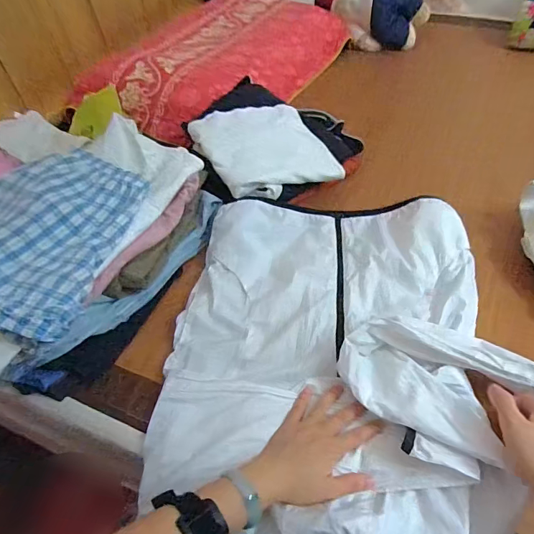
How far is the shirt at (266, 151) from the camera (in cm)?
69.1
